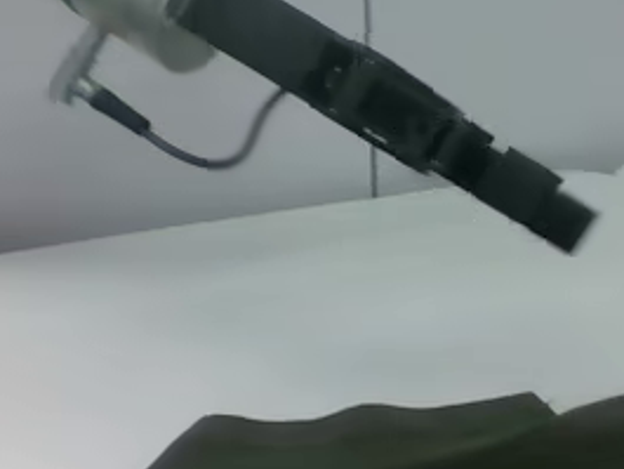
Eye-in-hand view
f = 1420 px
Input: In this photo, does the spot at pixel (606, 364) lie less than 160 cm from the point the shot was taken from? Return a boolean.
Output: True
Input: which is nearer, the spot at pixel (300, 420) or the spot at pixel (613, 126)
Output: The spot at pixel (300, 420)
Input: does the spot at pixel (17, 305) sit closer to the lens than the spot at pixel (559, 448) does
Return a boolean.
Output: False
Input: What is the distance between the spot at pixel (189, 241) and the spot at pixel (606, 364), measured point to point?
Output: 30.4 cm
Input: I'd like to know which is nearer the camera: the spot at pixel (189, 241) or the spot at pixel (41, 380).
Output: The spot at pixel (41, 380)
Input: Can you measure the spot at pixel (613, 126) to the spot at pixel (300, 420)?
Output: 45.4 cm
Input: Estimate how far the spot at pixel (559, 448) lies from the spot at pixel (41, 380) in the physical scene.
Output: 26.6 cm
